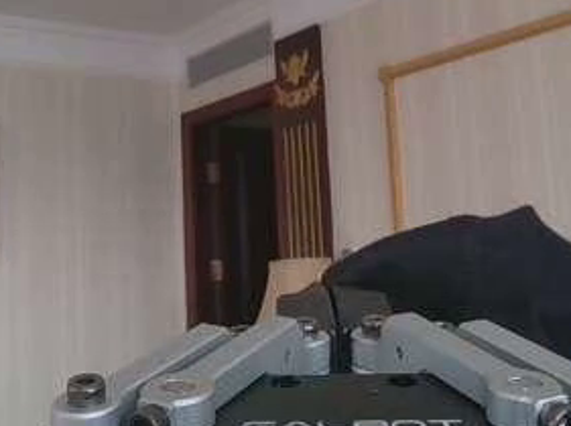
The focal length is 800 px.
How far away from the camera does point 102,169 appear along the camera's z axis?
12.865 ft

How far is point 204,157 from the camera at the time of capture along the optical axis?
4.08 m

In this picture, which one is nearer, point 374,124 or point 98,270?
point 374,124

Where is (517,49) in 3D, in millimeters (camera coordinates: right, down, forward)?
(721, -510, 2449)

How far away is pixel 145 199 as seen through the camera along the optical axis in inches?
159.25

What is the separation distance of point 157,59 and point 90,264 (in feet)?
3.65

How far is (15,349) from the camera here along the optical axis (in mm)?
3618

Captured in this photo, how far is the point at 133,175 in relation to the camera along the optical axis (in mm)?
4015

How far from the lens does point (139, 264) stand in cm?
400.5

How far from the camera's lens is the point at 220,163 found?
4.10 meters

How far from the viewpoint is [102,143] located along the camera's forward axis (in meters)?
3.93

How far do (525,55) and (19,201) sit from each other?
235.4cm

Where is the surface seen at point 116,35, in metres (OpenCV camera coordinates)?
(-0.859, -0.907, 4.006)

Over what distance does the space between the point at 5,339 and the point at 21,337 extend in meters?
0.07

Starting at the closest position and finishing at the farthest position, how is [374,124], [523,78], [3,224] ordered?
[523,78] → [374,124] → [3,224]

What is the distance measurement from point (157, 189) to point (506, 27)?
2154 millimetres

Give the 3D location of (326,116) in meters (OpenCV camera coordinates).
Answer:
(0.164, -0.391, 3.202)

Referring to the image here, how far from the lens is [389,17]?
2.90 metres

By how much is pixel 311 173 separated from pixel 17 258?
1.42 meters

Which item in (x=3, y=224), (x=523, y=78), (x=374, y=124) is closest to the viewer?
(x=523, y=78)

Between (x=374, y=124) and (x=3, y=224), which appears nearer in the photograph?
(x=374, y=124)

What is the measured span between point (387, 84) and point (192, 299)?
1.68m
